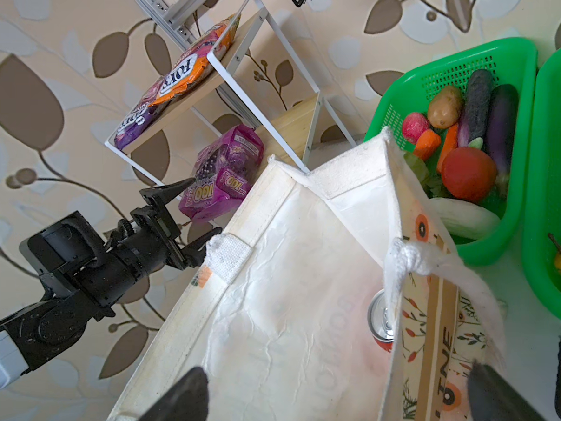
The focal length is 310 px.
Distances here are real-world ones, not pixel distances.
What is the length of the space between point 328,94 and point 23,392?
2.606ft

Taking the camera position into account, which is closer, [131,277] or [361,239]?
[361,239]

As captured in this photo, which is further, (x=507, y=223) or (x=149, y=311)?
(x=149, y=311)

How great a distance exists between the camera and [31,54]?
2.169 ft

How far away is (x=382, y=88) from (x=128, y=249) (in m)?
0.538

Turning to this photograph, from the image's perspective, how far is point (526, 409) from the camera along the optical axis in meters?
0.058

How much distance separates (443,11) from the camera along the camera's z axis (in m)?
0.458

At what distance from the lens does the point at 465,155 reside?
397 millimetres

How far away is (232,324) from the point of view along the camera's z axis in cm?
30.6

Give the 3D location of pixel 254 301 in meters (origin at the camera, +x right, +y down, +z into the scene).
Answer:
(-0.022, 0.082, 0.310)

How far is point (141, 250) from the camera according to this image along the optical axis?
495mm

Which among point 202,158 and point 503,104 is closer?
point 503,104

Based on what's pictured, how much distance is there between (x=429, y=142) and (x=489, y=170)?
14.8 cm

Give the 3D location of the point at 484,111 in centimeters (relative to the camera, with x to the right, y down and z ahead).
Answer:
(31.5, -14.4, 43.1)

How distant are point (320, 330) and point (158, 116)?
1.387 feet

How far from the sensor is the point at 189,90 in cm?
50.4

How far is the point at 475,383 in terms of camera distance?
72 millimetres

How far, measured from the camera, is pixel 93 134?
2.351 ft

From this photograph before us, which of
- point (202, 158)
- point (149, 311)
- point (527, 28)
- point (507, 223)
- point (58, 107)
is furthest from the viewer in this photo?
point (149, 311)

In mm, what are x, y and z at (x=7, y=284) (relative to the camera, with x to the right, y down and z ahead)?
(-460, 119, 643)

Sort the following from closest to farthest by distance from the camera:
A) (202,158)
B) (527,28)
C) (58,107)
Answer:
(527,28) < (202,158) < (58,107)

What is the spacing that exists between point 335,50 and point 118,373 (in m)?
0.781

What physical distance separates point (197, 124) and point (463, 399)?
33.43 inches
